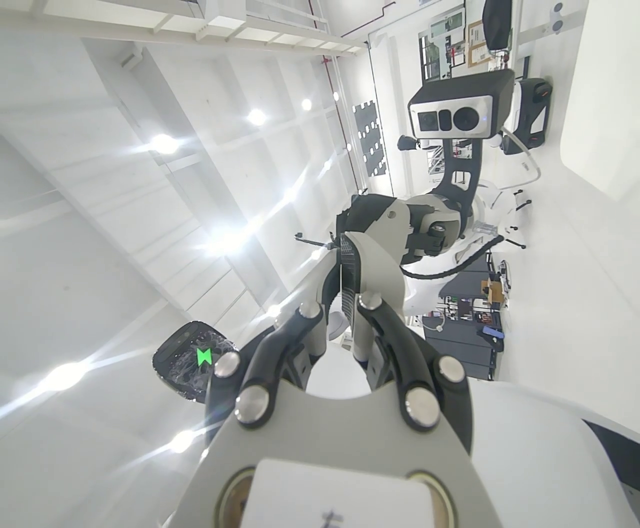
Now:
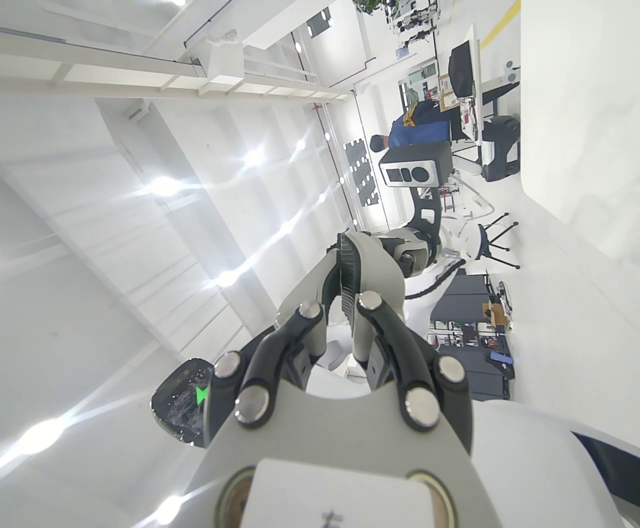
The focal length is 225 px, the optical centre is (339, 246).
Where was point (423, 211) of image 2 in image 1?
[455, 174]
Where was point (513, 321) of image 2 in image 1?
[510, 299]
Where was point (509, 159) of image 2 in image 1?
[533, 129]
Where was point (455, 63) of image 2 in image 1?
[491, 6]
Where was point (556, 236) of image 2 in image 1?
[572, 217]
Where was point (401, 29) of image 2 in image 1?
out of view
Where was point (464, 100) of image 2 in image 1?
[496, 54]
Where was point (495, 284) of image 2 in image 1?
[496, 263]
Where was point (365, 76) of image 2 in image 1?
[382, 25]
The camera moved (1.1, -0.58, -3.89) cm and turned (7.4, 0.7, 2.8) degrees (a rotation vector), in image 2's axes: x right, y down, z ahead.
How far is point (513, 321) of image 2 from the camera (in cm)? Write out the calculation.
In image 1: (510, 299)
Lens distortion: small
With the camera's turn undone = (510, 299) rotated by (-7.4, -0.7, -2.8) degrees = (515, 321)
Disparity in x = 515 - 513 = 2 px, too small to triangulate
Estimated depth ≈ 352.7 cm
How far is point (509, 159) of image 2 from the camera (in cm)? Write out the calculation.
In image 1: (533, 129)
Lens distortion: small
With the camera's turn undone = (533, 129) rotated by (-7.4, -0.7, -2.8) degrees = (513, 156)
Disparity in x = 513 - 509 = 4 px, too small to triangulate
Estimated depth ≈ 218.5 cm
